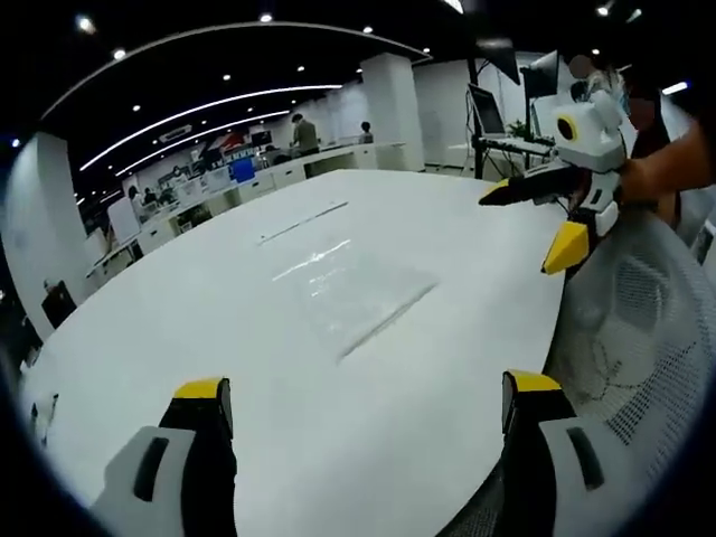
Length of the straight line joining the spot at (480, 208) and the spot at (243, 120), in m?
7.400
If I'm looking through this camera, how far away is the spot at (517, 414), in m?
0.064
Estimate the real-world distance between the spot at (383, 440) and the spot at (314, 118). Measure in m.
7.704
